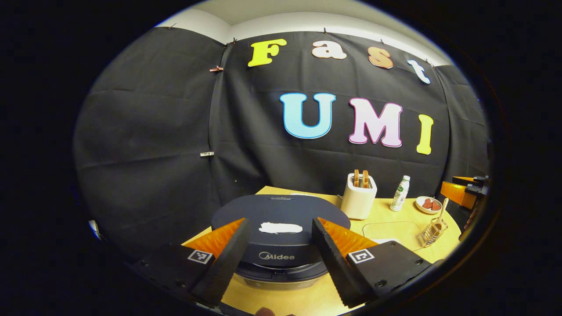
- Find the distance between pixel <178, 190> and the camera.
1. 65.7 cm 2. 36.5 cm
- 1
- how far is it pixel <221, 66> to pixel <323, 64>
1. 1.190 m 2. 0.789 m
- 2
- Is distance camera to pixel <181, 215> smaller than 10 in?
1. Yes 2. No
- 2
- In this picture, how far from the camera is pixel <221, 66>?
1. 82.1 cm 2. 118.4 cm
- 1
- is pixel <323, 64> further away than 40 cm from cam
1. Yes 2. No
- 1
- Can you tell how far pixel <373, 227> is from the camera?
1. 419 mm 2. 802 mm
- 1
